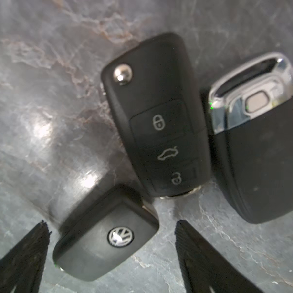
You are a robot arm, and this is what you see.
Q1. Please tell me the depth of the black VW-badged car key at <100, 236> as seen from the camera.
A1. around 8.1 cm

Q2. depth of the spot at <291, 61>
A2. around 8.6 cm

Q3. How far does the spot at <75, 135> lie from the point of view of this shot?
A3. around 7.6 cm

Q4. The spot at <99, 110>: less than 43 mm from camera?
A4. nope

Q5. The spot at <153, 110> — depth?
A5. around 6.3 cm

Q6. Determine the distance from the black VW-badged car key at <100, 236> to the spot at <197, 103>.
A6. around 7.2 cm

